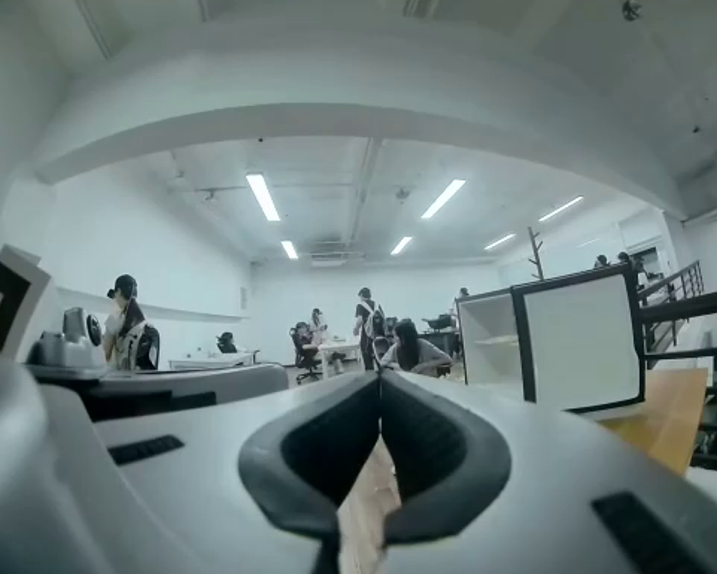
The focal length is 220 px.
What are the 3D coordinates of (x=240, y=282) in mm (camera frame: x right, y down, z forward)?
(-3015, -75, 5506)

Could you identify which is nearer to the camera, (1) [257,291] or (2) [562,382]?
(2) [562,382]

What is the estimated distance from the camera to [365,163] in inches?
111.52

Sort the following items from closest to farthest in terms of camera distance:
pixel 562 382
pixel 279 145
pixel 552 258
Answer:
pixel 562 382 < pixel 279 145 < pixel 552 258

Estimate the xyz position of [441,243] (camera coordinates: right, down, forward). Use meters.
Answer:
(2.436, -1.249, 6.192)

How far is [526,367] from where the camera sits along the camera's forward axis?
59.3 cm

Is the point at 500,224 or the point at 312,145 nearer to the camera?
the point at 312,145

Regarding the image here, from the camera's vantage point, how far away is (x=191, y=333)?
3599 millimetres

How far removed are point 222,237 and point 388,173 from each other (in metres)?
3.795

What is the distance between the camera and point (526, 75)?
3.845ft

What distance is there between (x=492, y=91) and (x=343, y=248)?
5158 millimetres

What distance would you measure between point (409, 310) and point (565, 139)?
5.425 metres

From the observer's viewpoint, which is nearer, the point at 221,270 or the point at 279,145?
the point at 279,145

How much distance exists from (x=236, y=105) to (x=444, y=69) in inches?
50.04

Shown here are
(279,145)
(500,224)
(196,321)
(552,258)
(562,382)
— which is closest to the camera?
(562,382)

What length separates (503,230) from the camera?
5792 mm

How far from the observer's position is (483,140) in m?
1.035

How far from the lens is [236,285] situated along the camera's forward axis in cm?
528.9

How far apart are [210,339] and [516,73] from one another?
236.74 inches

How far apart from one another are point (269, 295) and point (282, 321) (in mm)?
794

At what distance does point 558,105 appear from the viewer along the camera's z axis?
3.706 ft

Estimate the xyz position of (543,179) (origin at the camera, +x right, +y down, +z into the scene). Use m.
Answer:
(3.895, -2.223, 3.508)

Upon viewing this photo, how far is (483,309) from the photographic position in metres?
1.012
